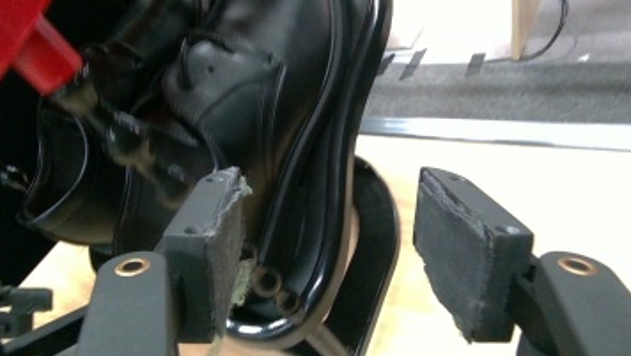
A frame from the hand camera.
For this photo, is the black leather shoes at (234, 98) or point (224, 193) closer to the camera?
Point (224, 193)
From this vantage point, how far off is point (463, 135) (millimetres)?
1304 millimetres
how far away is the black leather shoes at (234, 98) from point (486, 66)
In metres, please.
1.503 metres
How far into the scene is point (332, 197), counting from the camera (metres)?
0.255 metres
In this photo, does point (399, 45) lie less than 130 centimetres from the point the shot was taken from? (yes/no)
No
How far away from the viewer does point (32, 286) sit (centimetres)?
54.0 centimetres
